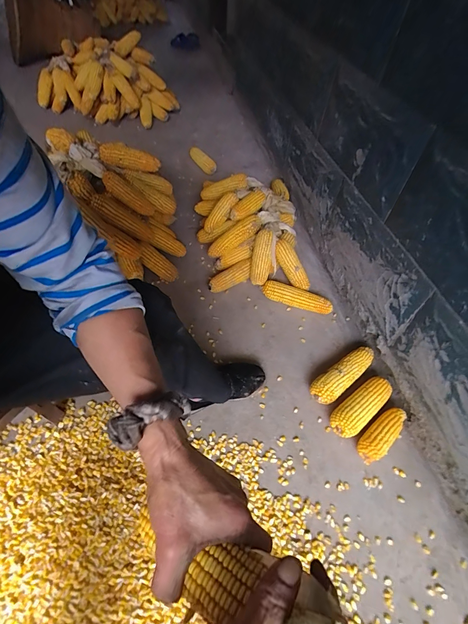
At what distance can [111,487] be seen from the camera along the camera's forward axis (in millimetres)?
614

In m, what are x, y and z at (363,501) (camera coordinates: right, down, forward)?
(0.265, 0.388, 0.639)

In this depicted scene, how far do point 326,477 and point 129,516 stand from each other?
40.4 centimetres

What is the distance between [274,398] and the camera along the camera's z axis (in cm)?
76.7

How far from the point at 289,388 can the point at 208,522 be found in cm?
56.9

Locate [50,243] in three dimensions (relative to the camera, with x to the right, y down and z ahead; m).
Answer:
(-0.145, -0.054, 0.247)

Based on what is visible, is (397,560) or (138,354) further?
(397,560)

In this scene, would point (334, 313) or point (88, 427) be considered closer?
point (88, 427)

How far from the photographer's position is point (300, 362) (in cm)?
82.7

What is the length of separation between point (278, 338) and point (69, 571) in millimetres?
646

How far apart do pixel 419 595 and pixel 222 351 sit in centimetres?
61.3

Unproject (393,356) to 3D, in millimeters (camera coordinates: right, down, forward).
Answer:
(368, 103, 719)

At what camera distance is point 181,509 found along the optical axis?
0.235m

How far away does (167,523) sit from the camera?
228 millimetres

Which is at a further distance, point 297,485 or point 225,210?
point 225,210

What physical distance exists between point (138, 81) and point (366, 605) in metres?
1.967

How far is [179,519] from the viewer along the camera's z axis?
230 mm

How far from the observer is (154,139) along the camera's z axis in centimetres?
155.4

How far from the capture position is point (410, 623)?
535mm

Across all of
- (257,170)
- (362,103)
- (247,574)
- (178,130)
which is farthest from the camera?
(178,130)

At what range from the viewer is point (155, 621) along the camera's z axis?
50.2 cm

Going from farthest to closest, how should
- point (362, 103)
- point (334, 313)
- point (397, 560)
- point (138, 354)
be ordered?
point (334, 313) > point (362, 103) > point (397, 560) > point (138, 354)

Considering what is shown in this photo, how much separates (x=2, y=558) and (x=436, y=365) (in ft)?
2.815
